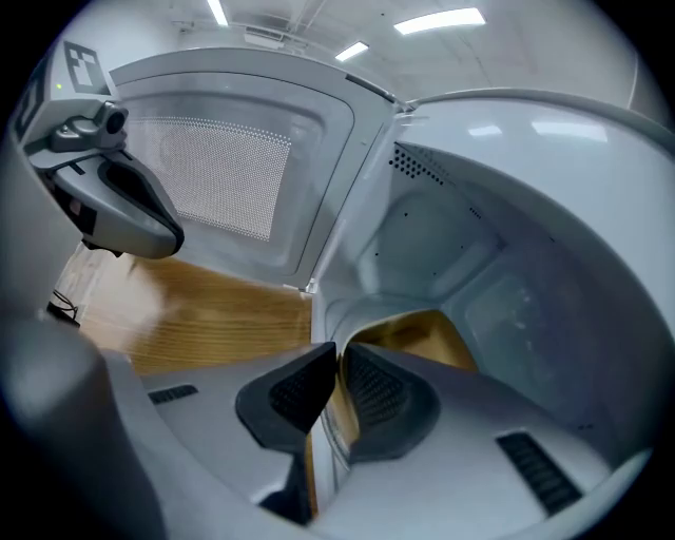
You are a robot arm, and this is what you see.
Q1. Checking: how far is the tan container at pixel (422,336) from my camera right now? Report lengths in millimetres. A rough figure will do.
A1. It's 150 mm away.

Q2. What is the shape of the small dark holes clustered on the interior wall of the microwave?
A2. The small dark holes are round.

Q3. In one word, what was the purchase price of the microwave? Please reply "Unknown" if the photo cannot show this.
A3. Unknown

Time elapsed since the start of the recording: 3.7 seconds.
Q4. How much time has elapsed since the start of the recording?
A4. The time elapsed since the start of the recording is 3.7 seconds.

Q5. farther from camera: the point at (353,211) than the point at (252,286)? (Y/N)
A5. N.

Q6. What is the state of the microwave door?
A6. The microwave door is open.

